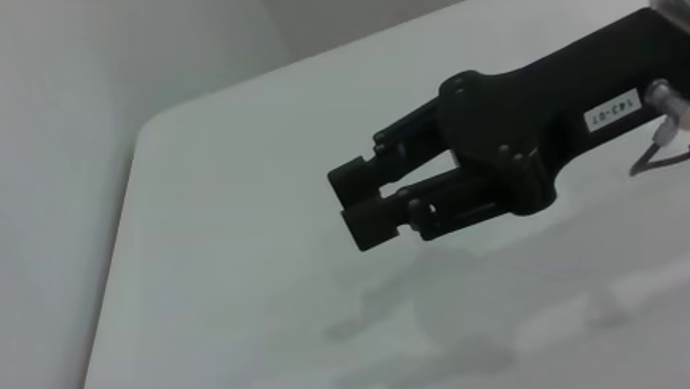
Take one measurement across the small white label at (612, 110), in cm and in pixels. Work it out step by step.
Real span ≈ 1.9 cm
Endpoints: (587, 123), (638, 97)
Span in pixels = √((638 − 587)² + (123 − 97)²) = 57 px
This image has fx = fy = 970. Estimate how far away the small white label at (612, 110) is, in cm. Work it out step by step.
Depth = focal length × real span / span in pixels = 970 × 1.9 / 57 = 32.3 cm
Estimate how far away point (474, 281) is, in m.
0.456
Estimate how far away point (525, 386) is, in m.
0.404
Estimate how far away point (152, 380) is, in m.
0.493
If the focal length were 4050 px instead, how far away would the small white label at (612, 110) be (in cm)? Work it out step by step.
Depth = focal length × real span / span in pixels = 4050 × 1.9 / 57 = 135.0 cm
